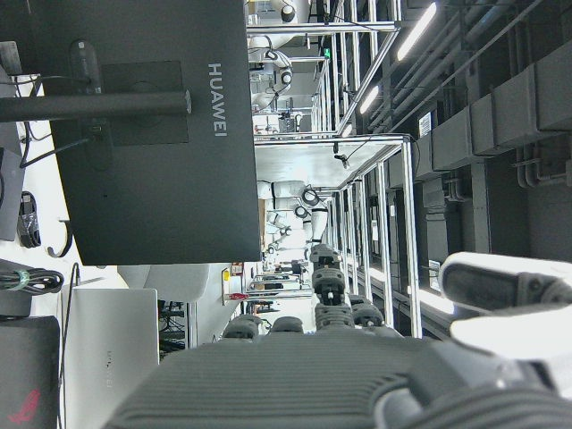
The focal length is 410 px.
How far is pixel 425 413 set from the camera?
2.50 inches

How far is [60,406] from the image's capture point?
0.723 metres

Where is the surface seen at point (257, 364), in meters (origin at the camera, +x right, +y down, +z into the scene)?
(-0.007, 0.033, 0.093)

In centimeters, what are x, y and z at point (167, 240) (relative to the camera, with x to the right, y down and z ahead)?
(-19.8, 3.9, 68.6)

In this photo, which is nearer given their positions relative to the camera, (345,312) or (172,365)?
(172,365)

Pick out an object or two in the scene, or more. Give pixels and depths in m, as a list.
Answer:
- black monitor (153, 125): 0.640 m

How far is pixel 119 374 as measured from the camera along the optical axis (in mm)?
819

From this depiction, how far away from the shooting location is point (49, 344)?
655mm

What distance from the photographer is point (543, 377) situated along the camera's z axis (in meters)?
0.077

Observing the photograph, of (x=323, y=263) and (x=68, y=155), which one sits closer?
(x=323, y=263)

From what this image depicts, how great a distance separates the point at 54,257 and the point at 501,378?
85.9 centimetres

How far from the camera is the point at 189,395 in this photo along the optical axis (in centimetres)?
8.3

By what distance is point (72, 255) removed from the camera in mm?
841

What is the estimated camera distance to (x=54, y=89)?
649 mm

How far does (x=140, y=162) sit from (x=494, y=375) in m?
0.655

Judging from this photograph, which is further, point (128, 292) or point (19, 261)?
point (128, 292)

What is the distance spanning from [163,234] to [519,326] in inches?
25.58

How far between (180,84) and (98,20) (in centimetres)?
15.1
